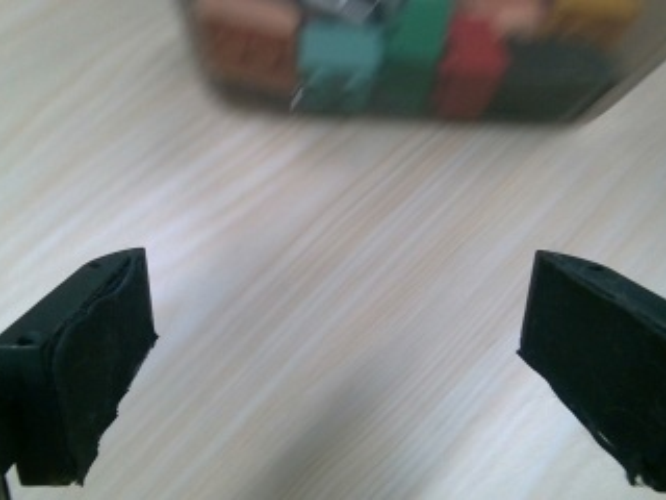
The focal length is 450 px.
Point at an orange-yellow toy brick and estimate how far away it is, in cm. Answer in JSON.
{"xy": [246, 28], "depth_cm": 16.5}
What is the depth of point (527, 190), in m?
0.200
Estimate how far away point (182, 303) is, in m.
0.175
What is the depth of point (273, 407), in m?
0.160
